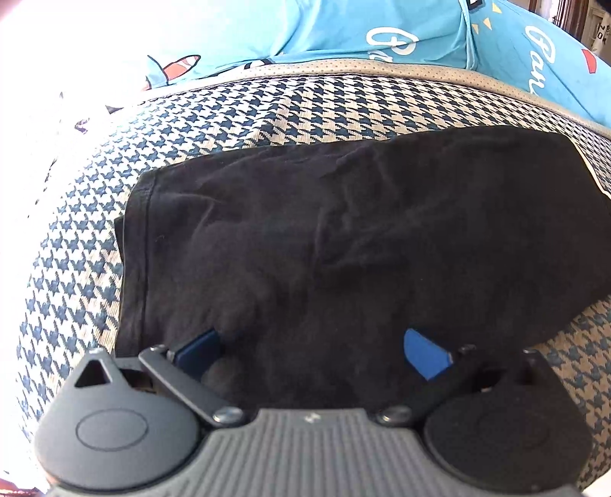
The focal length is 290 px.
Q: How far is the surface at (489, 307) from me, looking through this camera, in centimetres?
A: 15.1 cm.
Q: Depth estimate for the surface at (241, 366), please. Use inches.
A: 5.5 in.
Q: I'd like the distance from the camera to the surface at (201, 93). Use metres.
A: 0.316 m.
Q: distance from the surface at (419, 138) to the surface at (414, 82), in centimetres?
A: 17.9 cm.
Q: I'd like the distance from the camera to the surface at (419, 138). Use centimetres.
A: 21.3 cm.
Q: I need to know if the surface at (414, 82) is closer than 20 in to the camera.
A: Yes.
